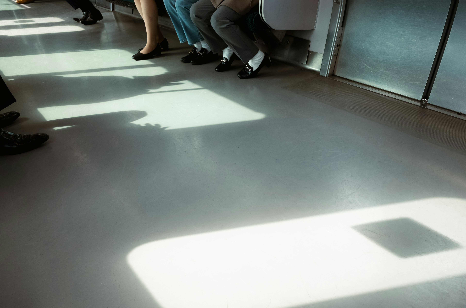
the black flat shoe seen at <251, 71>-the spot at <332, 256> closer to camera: the spot at <332, 256>
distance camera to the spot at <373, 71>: 8 feet
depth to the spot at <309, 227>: 5 feet
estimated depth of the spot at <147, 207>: 6 feet
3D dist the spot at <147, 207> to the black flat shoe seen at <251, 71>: 4 feet
